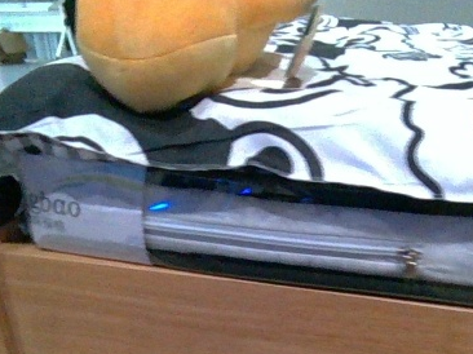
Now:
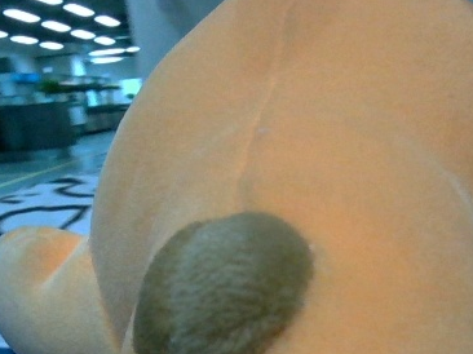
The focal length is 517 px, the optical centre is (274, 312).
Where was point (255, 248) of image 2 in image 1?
out of view
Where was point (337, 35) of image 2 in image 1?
out of view
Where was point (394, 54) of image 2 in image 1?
out of view
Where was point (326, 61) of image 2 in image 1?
out of view
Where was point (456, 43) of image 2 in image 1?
out of view
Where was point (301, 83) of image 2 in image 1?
out of view
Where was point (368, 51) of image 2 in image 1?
out of view
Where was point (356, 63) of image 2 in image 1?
out of view
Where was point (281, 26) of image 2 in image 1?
out of view
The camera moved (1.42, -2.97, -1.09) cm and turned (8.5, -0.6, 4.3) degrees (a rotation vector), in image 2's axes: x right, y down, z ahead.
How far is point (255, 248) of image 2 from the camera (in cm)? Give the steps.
In image 1: out of view, so can't triangulate
Depth ~ 6.6 cm
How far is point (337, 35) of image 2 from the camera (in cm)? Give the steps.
In image 1: out of view, so can't triangulate
Depth ~ 9.7 cm
